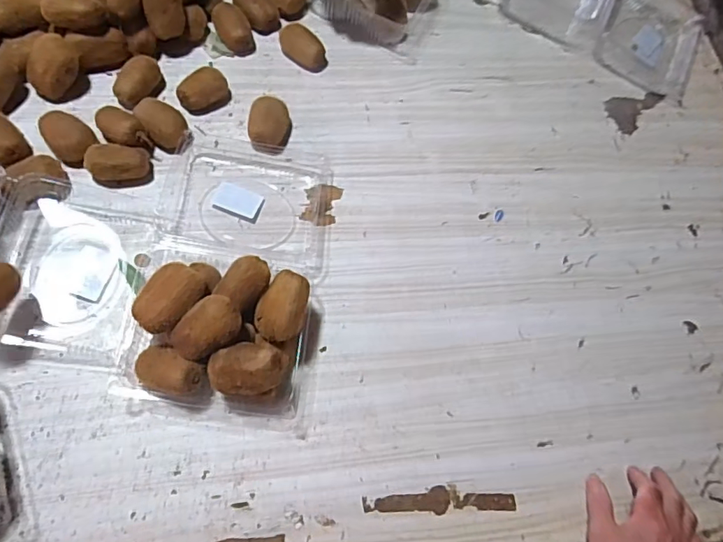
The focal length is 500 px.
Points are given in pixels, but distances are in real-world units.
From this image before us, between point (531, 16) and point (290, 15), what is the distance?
40.0cm

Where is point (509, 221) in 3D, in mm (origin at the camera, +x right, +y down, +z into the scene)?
(201, -69, 706)

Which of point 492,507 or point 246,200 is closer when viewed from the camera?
point 492,507

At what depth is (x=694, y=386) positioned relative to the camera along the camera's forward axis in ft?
2.209

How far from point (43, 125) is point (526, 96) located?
0.680 meters

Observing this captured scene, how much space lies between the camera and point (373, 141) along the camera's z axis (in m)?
0.711

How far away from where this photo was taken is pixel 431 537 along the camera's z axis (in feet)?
1.806

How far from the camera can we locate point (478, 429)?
600mm

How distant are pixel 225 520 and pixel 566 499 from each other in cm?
38.7

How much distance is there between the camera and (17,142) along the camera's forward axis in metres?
0.578

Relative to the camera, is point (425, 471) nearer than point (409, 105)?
Yes

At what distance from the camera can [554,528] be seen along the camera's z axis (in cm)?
58.1

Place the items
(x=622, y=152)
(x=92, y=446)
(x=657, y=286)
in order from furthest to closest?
(x=622, y=152) > (x=657, y=286) > (x=92, y=446)

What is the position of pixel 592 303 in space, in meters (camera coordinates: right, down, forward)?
(0.301, 0.043, 0.684)

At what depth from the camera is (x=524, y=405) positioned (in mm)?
625

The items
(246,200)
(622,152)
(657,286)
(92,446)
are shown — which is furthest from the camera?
(622,152)

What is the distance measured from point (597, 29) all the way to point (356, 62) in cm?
38.9

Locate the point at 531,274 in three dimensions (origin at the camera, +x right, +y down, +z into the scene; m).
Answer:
(0.224, 0.005, 0.685)

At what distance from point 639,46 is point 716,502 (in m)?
0.680

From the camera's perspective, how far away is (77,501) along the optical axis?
0.492 meters

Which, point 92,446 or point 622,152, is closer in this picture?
point 92,446

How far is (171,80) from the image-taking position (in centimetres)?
68.0

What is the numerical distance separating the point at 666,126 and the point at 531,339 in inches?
16.99
